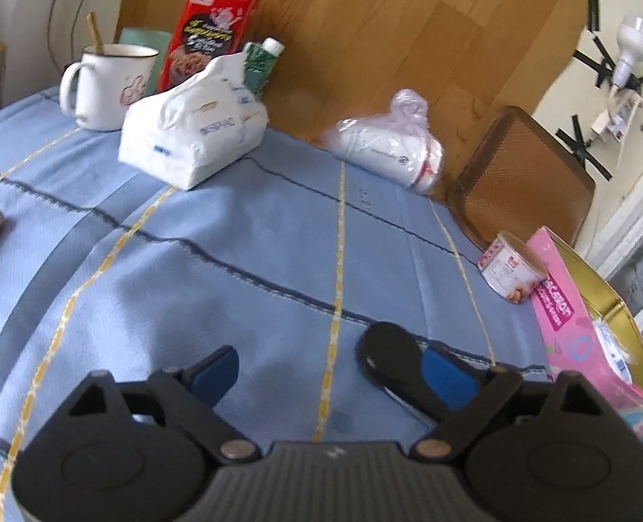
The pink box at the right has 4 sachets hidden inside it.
What depth does the camera see the red snack box near (210,33) at? Tell me briefly.
Answer:
Somewhere near 32.2 centimetres.
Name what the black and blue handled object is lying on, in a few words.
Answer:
On the blue striped cloth.
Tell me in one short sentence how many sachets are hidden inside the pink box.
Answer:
There are 4 sachets hidden inside the pink box.
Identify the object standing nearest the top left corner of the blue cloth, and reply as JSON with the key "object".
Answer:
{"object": "white mug"}
Is it the case that the green carton near (261,66) is closer to the camera than the white tissue pack near (194,135)? Answer yes or no.
Answer:
no
camera to the brown woven tray near (523,177) longer than camera to the small tin near (511,272)? Answer yes or no.
Answer:
yes
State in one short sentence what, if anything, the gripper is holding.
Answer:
The gripper does not appear to be holding anything.
Depth comparison between the pink box near (567,319) and the enamel mug near (106,86): which is farther? Tell me briefly.
Answer:
The pink box is farther.
